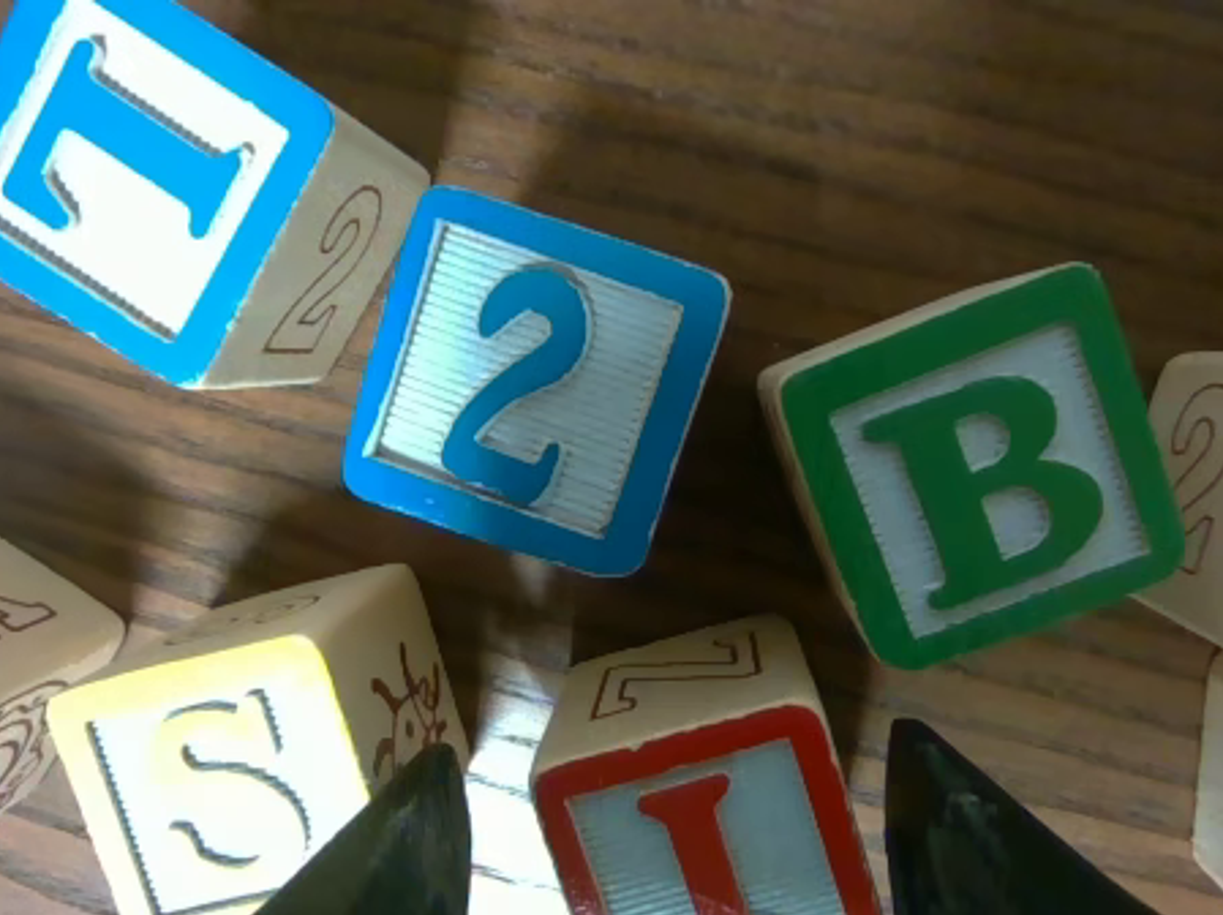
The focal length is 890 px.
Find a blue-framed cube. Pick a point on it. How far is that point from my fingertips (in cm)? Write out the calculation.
Where the fingertips would meet: pixel (651, 811), depth ~ 9.5 cm
Blue-framed cube: pixel (134, 178), depth ~ 8.0 cm
Ahead = object depth - fingertip depth = 8.0 - 9.5 = -1.5 cm
Right of the fingertips ~ -4.7 cm
Down from the fingertips ~ -6.3 cm
Distance = sqrt(ahead**2 + right**2 + down**2) = sqrt((-1.5)**2 + (-4.7)**2 + (-6.3)**2) = 8.0 cm
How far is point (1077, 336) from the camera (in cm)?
7.8
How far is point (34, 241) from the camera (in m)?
0.081
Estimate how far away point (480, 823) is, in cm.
12.0
